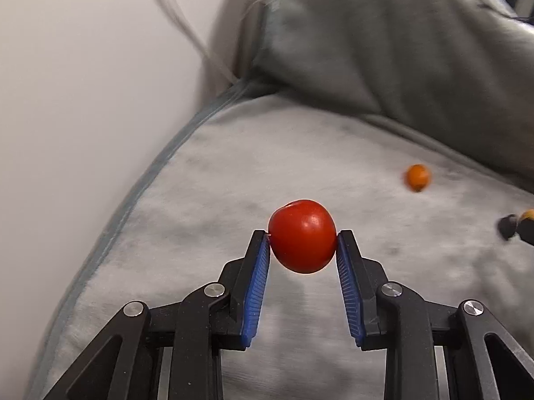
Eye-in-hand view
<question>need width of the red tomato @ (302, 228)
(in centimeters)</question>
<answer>2.8cm.</answer>
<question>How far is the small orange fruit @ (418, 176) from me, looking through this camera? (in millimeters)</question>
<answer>254mm.</answer>
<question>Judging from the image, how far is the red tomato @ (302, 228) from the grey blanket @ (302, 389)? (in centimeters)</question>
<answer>10.0cm.</answer>
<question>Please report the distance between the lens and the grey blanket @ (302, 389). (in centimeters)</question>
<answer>11.7cm.</answer>
